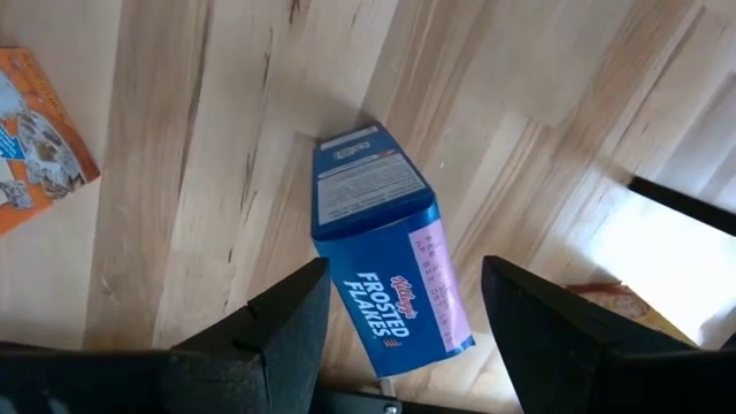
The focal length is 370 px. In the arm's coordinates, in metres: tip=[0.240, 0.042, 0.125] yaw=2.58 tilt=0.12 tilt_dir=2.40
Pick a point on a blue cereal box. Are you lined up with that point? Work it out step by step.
Blue cereal box: at (376, 224)
Where the gripper would land: (402, 246)
Offset right in the image ≈ -0.008 m
Offset up in the image ≈ 0.009 m
Image right, in the arm's axes = (cos(yaw), sin(yaw)) = (cos(2.58), sin(2.58)) = (-0.846, 0.533)
Image up, in the arm's axes = (-sin(yaw), cos(yaw)) = (-0.533, -0.846)
Move = offset right × image right + offset up × image up = -0.008 × (-0.846, 0.533) + 0.009 × (-0.533, -0.846) = (0.002, -0.012) m
Target = tip + move = (0.240, 0.042) + (0.002, -0.012) = (0.242, 0.030) m
Length of the move = √(0.002² + (-0.012)²) = 0.012 m
Lined up (within 0.02 m)? 0.012 < 0.02, so yes
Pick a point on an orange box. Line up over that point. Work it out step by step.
Orange box: at (47, 165)
Where the gripper would land: (402, 246)
Offset right in the image ≈ -0.162 m
Offset up in the image ≈ 0.010 m
Image right, in the arm's axes = (cos(yaw), sin(yaw)) = (cos(2.58), sin(2.58)) = (-0.846, 0.533)
Image up, in the arm's axes = (-sin(yaw), cos(yaw)) = (-0.533, -0.846)
Move = offset right × image right + offset up × image up = -0.162 × (-0.846, 0.533) + 0.010 × (-0.533, -0.846) = (0.132, -0.095) m
Target = tip + move = (0.240, 0.042) + (0.132, -0.095) = (0.372, -0.053) m
Length of the move = √(0.132² + (-0.095)²) = 0.163 m
Lined up before the move (within 0.02 m)? 0.163 ≥ 0.02, so no
